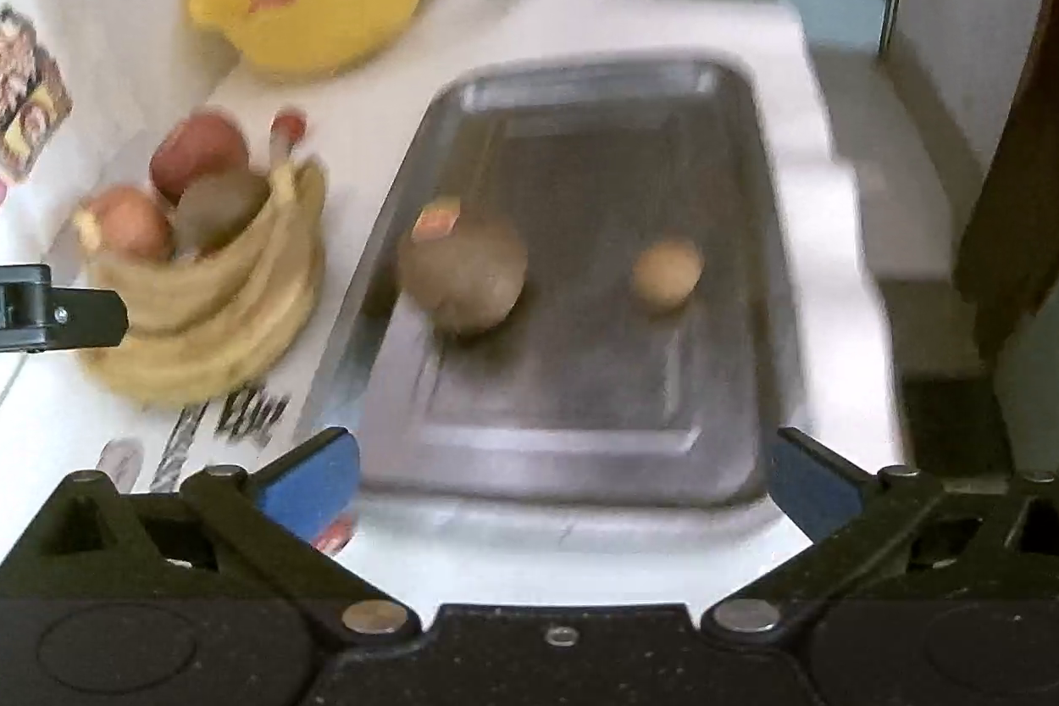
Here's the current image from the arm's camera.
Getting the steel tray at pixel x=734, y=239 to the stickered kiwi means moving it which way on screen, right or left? left
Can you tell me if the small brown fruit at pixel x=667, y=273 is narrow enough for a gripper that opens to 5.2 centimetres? yes
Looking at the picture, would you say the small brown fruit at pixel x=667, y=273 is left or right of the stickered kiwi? right
